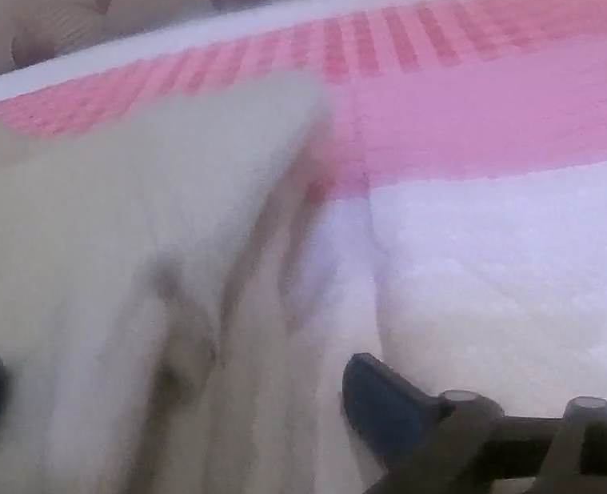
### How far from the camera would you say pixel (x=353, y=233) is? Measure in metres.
about 0.230 metres

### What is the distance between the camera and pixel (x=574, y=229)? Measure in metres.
about 0.204 metres

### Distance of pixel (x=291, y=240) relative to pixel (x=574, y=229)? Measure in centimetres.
about 10.9 centimetres

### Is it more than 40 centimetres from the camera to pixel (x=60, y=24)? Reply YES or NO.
YES

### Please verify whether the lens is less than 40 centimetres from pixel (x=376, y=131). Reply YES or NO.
YES

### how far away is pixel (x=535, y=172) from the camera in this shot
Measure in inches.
about 9.3 inches

